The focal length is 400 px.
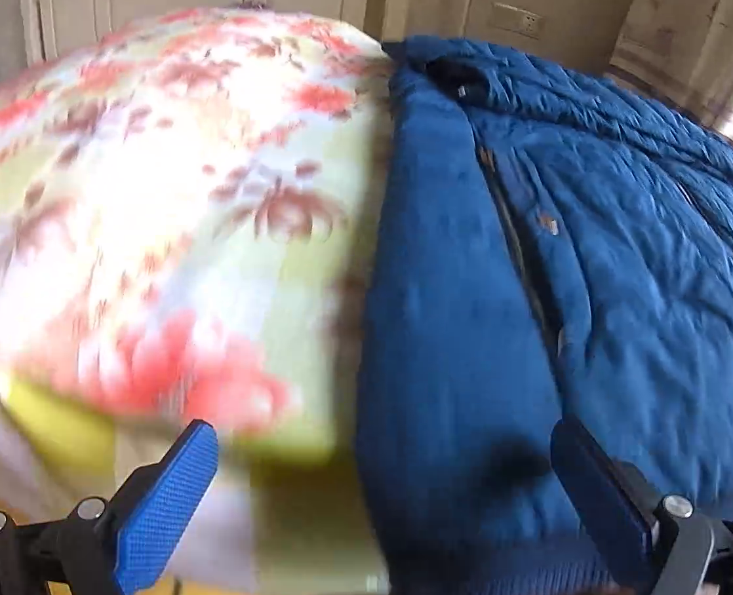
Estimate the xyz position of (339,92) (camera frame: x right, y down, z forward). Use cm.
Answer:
(-2.8, -20.0, 35.8)

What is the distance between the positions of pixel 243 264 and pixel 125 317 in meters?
0.060

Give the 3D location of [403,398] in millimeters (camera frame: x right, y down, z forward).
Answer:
(12, 32, 124)

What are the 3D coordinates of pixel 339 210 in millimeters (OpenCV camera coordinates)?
(-15, -47, 216)

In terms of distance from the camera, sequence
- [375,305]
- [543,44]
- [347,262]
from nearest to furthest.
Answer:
[375,305]
[347,262]
[543,44]

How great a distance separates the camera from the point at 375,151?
0.270 metres

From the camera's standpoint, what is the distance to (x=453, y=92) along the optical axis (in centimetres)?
32.5

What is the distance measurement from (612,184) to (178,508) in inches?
11.69

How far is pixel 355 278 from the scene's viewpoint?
0.181m

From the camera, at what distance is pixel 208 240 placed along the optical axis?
0.190 m

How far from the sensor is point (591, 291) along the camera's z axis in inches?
6.35

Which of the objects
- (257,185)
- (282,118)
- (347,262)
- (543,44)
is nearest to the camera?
(347,262)

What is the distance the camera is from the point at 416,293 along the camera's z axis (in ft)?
0.496

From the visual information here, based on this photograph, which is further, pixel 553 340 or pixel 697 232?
pixel 697 232

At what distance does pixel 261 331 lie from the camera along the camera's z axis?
0.156m

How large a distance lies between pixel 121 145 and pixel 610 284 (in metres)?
0.276

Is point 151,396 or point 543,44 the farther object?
point 543,44

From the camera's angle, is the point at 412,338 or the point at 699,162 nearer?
the point at 412,338

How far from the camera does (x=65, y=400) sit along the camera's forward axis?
13.0cm

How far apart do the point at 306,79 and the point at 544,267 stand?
313 millimetres

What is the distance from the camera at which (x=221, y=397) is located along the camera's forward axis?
0.441 feet

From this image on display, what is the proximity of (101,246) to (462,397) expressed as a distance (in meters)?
0.169
